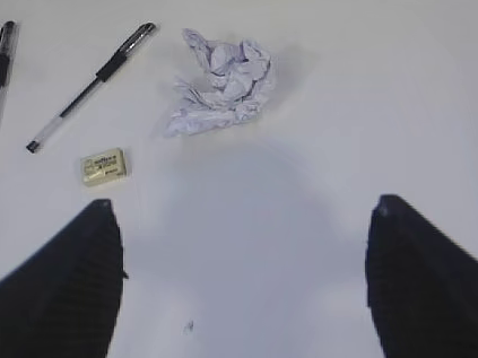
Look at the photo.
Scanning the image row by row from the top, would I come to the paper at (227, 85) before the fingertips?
yes
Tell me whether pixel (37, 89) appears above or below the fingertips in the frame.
above
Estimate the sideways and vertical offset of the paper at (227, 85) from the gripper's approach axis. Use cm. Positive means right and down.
-0.4, 9.7
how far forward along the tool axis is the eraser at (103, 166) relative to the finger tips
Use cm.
27.6
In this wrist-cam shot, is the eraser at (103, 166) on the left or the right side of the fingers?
left
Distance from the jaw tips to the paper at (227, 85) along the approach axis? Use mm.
298
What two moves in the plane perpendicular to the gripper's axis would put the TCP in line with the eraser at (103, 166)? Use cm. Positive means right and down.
-10.2, 15.6
